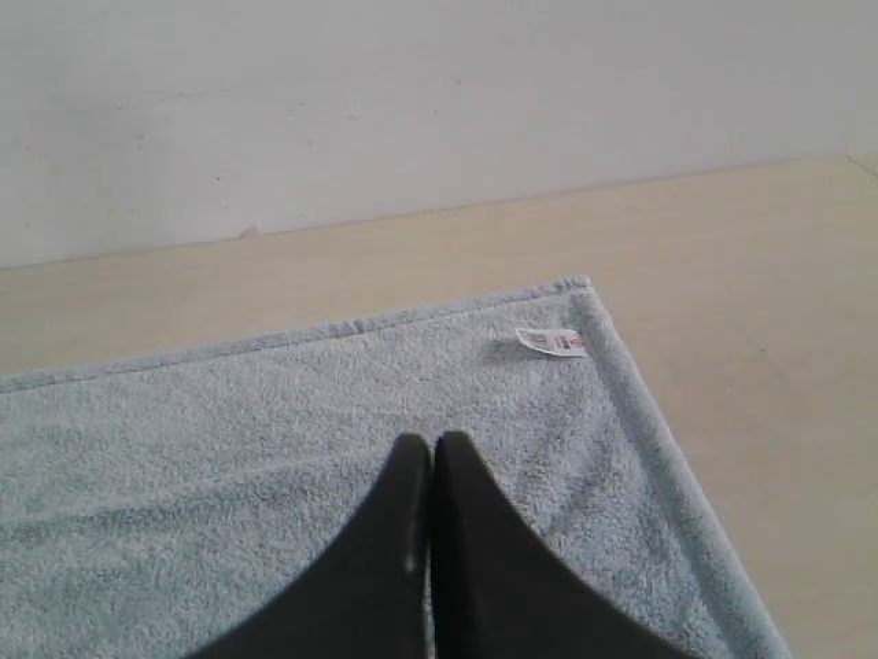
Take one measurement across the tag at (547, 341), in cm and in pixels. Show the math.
Real size ≈ 4.3 cm
Edge pixels: (518, 341), (581, 343)
Size in the image = √((581 - 518)² + (343 - 341)²) = 63 px
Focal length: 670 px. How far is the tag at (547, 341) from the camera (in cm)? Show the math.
Distance = focal length · real size / size in the image = 670 · 4.3 / 63 = 45.7 cm
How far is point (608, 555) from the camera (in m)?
0.316
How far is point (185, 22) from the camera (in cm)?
59.9
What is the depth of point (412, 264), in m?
0.598
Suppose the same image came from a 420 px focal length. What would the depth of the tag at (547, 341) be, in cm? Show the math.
Distance = focal length · real size / size in the image = 420 · 4.3 / 63 = 28.7 cm
